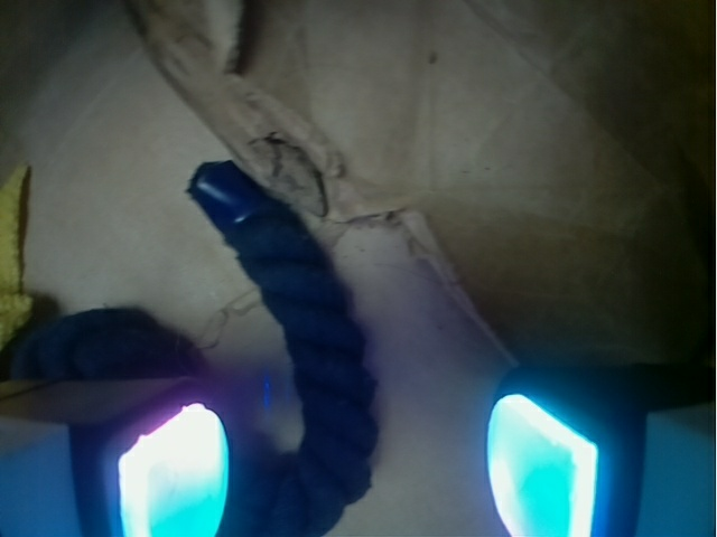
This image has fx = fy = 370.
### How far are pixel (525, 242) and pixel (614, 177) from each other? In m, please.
0.027

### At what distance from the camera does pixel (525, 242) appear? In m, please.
0.086

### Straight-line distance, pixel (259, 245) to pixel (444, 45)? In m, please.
0.062

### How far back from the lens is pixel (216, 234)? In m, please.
0.088

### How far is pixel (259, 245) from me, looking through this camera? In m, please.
0.079

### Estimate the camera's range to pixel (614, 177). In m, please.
0.084

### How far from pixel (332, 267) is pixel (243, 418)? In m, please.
0.044

